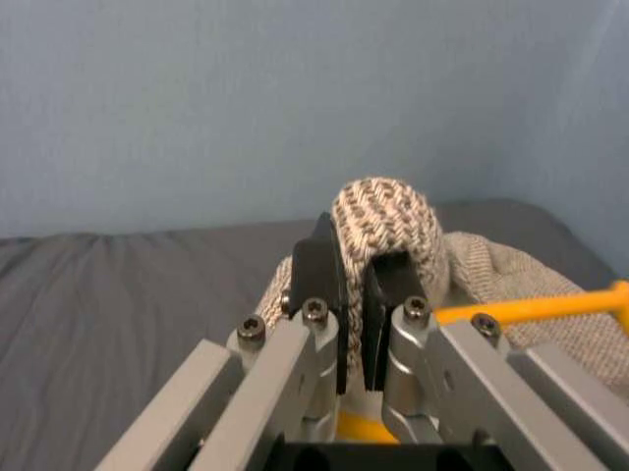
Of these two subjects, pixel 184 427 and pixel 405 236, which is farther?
pixel 405 236

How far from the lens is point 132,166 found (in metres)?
0.580

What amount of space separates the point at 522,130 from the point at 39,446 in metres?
0.900

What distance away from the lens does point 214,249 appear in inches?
23.83

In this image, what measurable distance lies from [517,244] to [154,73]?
70.3 cm

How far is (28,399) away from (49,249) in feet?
0.895

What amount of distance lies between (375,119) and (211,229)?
1.201 feet

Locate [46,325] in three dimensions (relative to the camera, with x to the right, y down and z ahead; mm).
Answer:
(-389, 100, 468)

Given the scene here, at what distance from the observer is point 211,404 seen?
0.071 meters

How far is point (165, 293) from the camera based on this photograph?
0.526m

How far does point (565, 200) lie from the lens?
0.672m

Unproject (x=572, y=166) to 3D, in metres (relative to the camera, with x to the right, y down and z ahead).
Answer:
(0.538, -0.106, 0.651)

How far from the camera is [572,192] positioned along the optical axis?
25.84 inches

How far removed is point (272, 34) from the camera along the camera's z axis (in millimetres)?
521

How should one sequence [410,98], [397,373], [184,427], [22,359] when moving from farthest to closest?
[410,98]
[22,359]
[397,373]
[184,427]

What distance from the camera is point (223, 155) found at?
0.600 metres

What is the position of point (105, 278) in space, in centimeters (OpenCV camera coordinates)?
(-35.1, 5.6, 54.4)

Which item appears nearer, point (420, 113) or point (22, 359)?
point (22, 359)

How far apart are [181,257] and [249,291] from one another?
0.497 feet

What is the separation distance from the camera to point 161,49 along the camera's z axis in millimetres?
504

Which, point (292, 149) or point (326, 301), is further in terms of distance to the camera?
point (292, 149)

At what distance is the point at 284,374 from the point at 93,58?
1.915ft

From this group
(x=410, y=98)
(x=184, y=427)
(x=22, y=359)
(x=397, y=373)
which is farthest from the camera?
(x=410, y=98)
